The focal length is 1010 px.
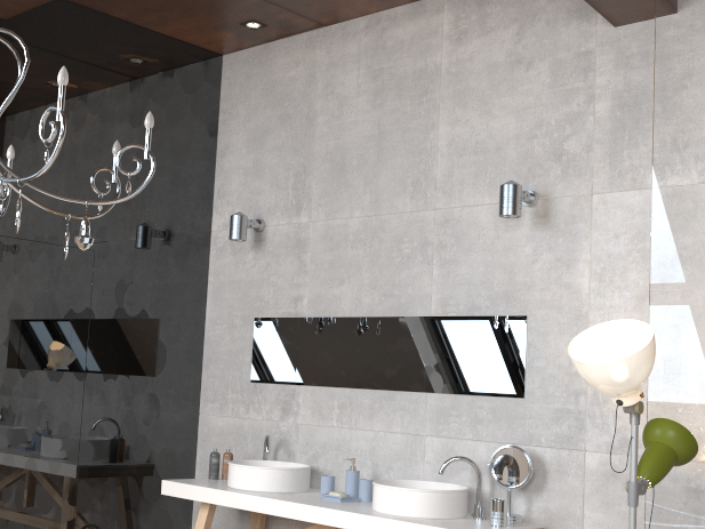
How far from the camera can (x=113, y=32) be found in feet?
19.0

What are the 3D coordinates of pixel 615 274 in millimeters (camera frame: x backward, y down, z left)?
(-4431, 45, -1133)

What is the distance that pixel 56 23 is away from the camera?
5.51m

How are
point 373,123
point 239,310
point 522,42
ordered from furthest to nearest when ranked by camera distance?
point 239,310, point 373,123, point 522,42

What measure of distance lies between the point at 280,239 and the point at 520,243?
5.31 ft

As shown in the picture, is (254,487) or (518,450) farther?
(254,487)

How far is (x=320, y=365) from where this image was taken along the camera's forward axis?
551 cm

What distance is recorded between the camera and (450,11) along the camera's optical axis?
5222mm

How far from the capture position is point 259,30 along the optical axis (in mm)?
5936

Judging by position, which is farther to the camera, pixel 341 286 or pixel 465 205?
pixel 341 286

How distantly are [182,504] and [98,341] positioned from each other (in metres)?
1.16

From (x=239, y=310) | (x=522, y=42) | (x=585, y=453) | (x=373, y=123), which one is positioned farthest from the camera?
(x=239, y=310)

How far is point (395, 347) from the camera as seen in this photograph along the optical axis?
5177 millimetres

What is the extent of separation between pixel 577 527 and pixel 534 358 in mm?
762

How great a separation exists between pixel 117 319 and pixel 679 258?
10.8 ft

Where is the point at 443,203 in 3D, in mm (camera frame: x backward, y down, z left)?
(-5100, -302, -456)

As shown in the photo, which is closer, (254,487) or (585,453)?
(585,453)

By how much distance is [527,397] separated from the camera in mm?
4644

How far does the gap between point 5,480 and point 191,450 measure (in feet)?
4.07

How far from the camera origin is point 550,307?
4.63 metres

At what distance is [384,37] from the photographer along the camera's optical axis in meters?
5.51

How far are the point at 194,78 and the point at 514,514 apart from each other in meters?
3.30

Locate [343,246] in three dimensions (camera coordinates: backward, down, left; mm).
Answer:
(-5519, -99, 51)
